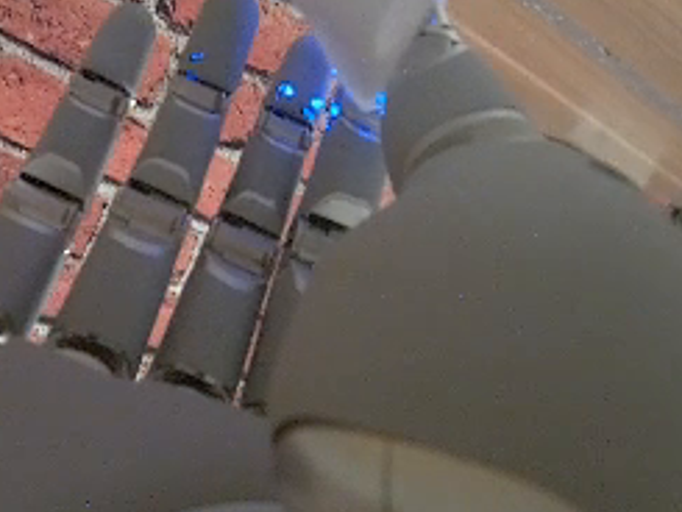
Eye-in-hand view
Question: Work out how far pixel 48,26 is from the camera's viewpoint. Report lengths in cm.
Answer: ~44.9 cm

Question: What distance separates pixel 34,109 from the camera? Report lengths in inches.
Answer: ~18.2 in

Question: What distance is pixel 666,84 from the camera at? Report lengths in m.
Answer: ~0.373 m

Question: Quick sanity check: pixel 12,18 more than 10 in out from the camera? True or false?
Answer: true

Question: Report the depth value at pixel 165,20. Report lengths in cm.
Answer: ~49.5 cm

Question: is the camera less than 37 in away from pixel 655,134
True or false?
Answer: true

